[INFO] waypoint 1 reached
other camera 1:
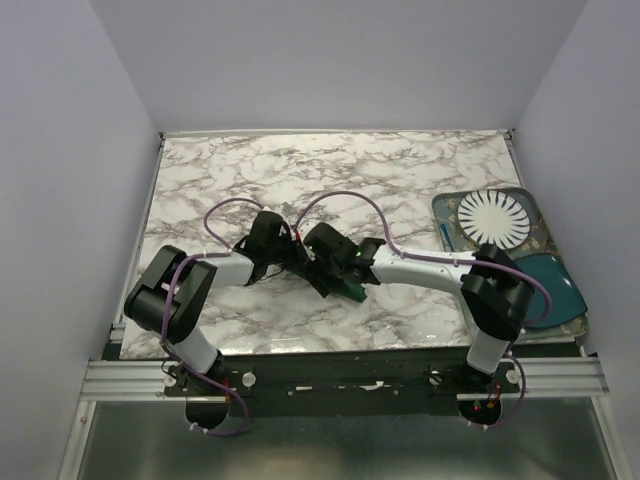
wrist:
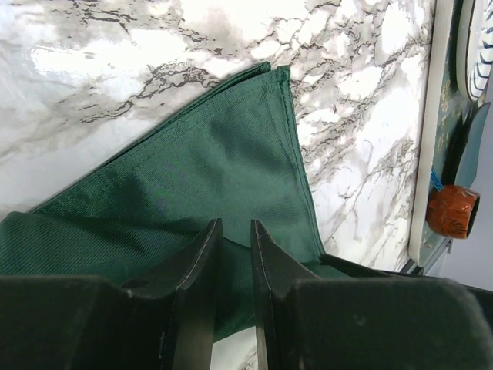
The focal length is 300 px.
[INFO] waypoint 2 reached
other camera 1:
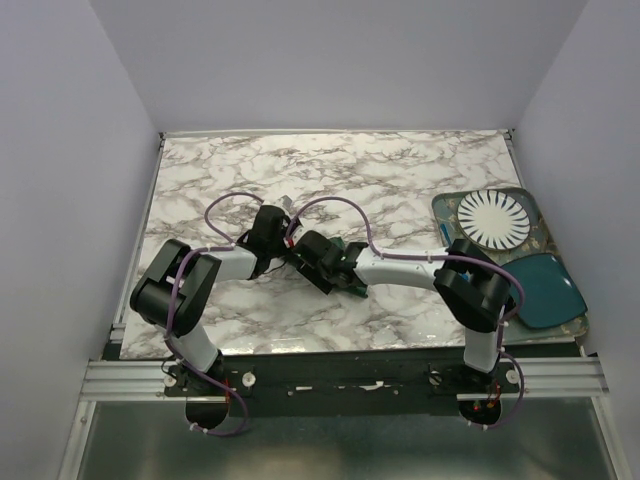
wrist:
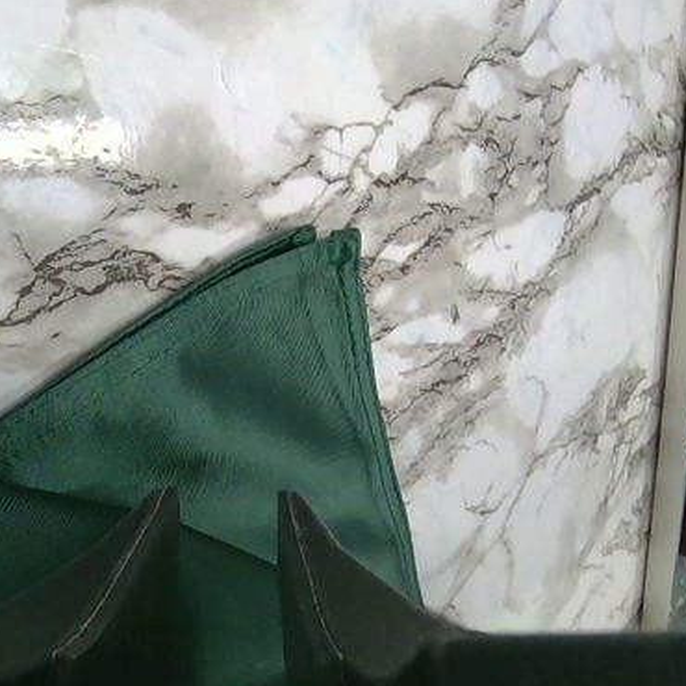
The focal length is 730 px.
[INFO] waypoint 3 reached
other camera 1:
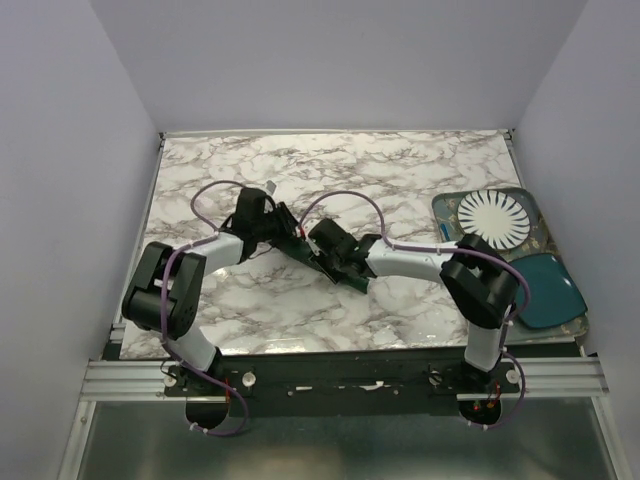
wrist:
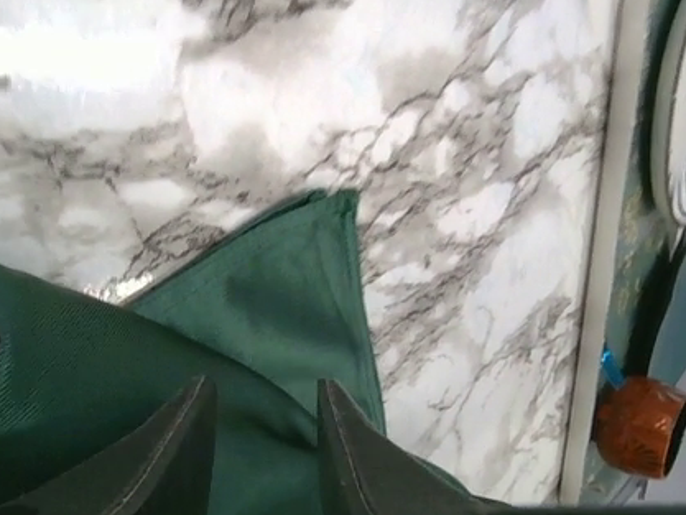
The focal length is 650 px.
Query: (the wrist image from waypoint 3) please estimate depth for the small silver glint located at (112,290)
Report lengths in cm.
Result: 17.3 centimetres
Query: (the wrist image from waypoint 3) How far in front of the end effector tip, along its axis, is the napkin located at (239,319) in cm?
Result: 4.7 centimetres
